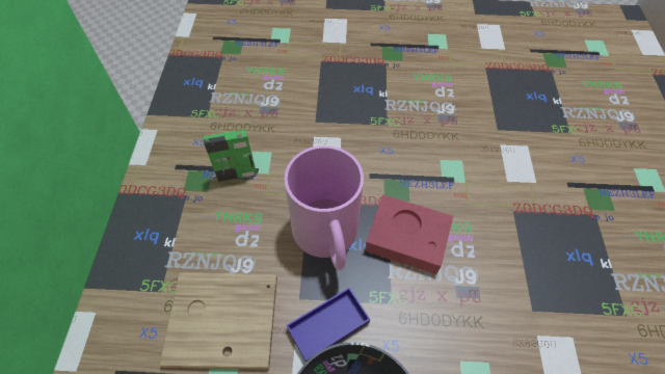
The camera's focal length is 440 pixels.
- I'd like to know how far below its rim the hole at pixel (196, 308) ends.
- 4 mm
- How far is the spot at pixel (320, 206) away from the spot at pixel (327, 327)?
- 147 mm
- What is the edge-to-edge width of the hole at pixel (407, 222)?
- 33 mm
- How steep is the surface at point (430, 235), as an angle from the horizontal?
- 0°
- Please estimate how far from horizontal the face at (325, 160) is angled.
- 90°
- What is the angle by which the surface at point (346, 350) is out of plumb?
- 14°
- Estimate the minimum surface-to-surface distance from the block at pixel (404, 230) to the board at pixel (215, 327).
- 105 mm
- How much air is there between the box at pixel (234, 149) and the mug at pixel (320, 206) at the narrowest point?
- 77 mm
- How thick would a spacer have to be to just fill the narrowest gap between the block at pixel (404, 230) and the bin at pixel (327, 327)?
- 53 mm
